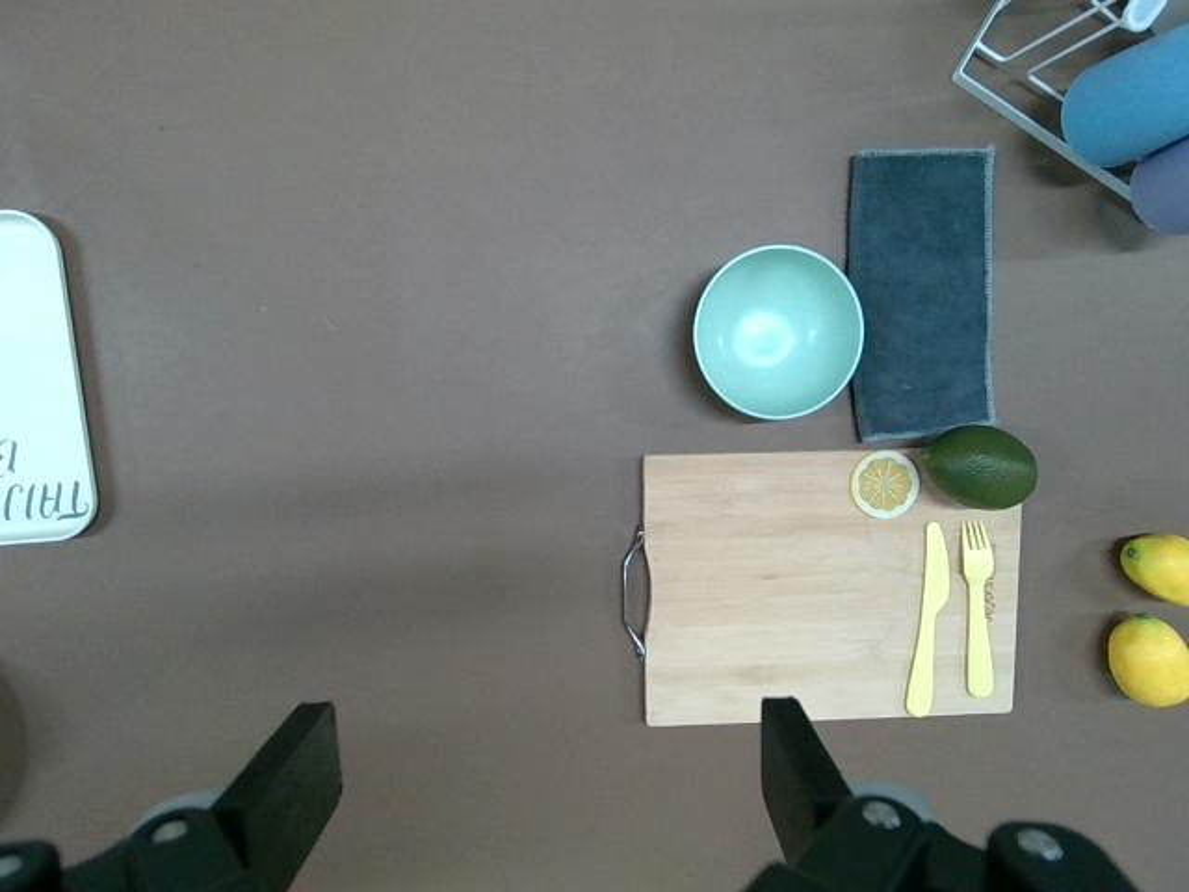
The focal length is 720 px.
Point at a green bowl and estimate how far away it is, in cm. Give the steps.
Pixel: (777, 320)
Edge pixels: (778, 246), (778, 419)
Apparent size = 419 - 246 = 173 px
Actual size ≈ 13.5 cm
Depth = focal length * actual size / apparent size = 720 * 13.5 / 173 = 56.2 cm
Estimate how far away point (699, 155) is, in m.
0.585
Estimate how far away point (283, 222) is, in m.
0.576
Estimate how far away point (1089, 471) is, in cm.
62.5
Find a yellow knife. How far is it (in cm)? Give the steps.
Pixel: (918, 701)
Edge pixels: (919, 716), (941, 528)
Apparent size = sqrt((941 - 919)^2 + (716 - 528)^2) = 189 px
Actual size ≈ 16.9 cm
Depth = focal length * actual size / apparent size = 720 * 16.9 / 189 = 64.4 cm
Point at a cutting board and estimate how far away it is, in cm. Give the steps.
Pixel: (786, 593)
Edge pixels: (651, 591), (1017, 580)
Apparent size = sqrt((1017 - 651)^2 + (591 - 580)^2) = 366 px
Actual size ≈ 32.2 cm
Depth = focal length * actual size / apparent size = 720 * 32.2 / 366 = 63.3 cm
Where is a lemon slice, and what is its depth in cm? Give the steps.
Pixel: (885, 482)
Edge pixels: (851, 484), (918, 484)
Apparent size = 918 - 851 = 67 px
Actual size ≈ 5.8 cm
Depth = focal length * actual size / apparent size = 720 * 5.8 / 67 = 62.3 cm
